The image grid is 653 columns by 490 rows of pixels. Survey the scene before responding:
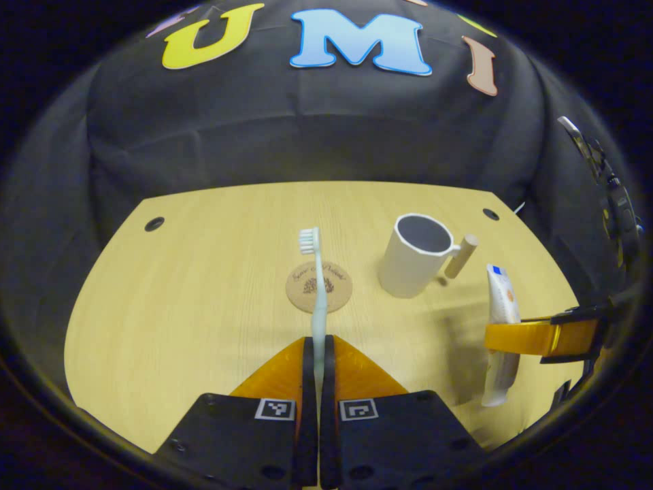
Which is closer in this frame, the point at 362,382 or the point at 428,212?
the point at 362,382

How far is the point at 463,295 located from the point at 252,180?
47.0 cm

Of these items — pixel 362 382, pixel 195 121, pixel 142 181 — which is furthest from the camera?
pixel 142 181

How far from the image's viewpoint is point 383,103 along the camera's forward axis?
1.145 feet

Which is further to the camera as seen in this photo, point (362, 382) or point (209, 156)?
point (209, 156)

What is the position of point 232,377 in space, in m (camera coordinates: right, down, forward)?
(-0.100, 0.161, 0.174)

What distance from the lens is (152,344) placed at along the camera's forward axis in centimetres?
17.6

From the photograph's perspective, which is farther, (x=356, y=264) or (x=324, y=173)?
(x=324, y=173)

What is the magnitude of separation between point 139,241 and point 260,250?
0.263m

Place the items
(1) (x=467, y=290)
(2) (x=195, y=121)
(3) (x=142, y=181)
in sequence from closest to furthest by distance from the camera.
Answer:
(1) (x=467, y=290) < (2) (x=195, y=121) < (3) (x=142, y=181)

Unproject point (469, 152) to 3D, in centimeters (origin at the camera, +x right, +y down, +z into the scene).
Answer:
(37.2, -27.0, 41.7)

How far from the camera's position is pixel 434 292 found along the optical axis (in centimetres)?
26.9

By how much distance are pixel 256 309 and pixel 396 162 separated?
16.79 inches

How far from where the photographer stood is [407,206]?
16.18 inches

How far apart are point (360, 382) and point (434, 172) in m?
0.526

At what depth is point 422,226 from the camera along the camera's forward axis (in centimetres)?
26.0

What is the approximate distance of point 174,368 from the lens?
16.3cm

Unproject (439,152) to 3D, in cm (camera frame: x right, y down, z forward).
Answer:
(26.9, -25.0, 41.8)

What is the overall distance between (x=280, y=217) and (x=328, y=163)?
16.8 cm

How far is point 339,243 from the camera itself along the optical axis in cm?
33.4

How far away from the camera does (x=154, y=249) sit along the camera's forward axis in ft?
0.969

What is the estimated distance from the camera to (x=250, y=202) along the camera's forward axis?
0.406 m

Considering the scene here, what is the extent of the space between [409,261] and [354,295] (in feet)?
0.289
